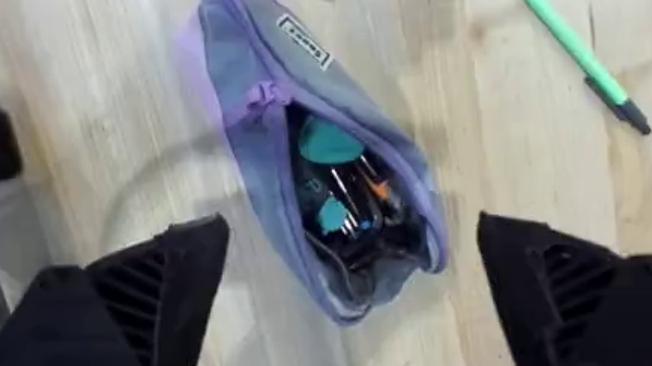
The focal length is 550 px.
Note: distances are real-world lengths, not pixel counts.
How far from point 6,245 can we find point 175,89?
0.523ft

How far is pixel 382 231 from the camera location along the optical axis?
0.371 m

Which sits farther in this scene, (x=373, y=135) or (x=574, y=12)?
(x=574, y=12)

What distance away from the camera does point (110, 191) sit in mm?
386

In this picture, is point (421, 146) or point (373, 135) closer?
point (373, 135)

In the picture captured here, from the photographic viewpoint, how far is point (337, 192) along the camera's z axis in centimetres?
36.1

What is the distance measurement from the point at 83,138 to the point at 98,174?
0.085 feet

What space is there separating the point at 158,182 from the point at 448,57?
22.1cm

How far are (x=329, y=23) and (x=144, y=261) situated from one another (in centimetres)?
26.6

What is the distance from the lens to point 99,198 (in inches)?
15.23

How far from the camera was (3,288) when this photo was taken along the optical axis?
0.393 m

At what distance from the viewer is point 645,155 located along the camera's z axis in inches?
16.05

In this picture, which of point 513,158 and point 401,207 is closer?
point 401,207

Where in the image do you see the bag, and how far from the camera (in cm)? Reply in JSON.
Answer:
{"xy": [314, 138], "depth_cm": 34.3}

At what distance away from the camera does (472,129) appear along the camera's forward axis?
15.59 inches

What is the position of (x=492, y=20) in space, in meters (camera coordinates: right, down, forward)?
(0.117, -0.115, 0.383)

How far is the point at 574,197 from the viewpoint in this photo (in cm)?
41.0

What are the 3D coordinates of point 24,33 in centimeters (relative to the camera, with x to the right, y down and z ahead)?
(-19.5, -9.7, 36.5)
